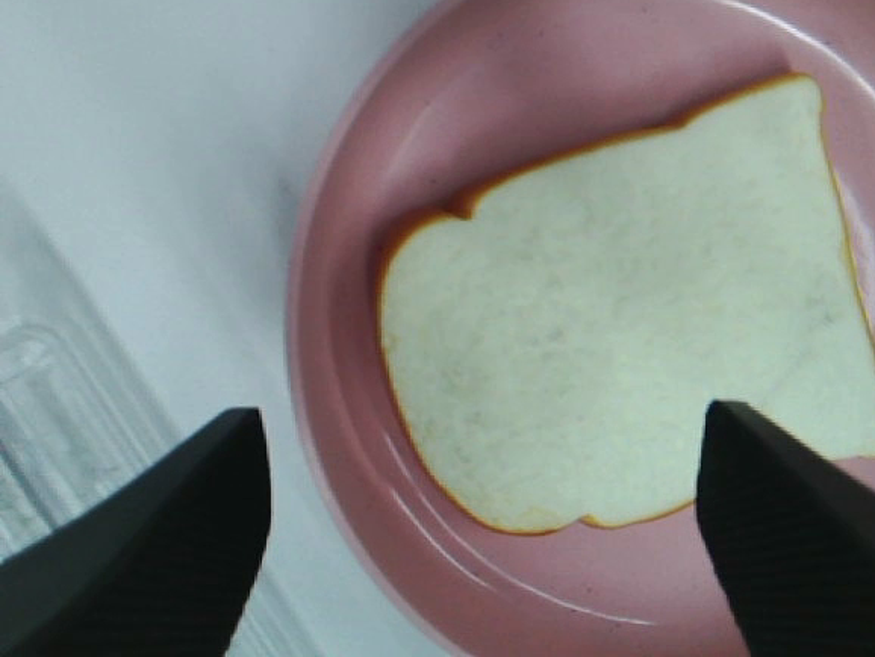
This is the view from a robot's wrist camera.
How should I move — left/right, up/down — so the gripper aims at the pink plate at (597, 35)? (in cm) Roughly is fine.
3 to the right; 6 up
